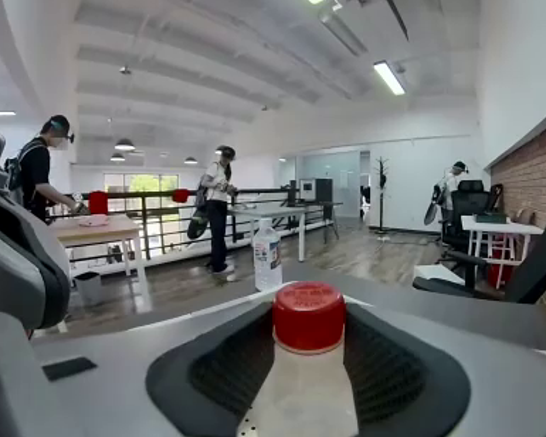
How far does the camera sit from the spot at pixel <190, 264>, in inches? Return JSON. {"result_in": 120.1}
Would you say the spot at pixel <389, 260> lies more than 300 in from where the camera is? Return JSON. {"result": false}
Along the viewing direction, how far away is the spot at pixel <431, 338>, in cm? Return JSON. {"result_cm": 16.0}
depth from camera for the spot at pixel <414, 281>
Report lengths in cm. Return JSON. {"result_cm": 74.0}
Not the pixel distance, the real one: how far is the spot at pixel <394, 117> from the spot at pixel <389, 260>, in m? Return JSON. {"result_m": 3.448}
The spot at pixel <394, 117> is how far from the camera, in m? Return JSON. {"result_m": 4.110}
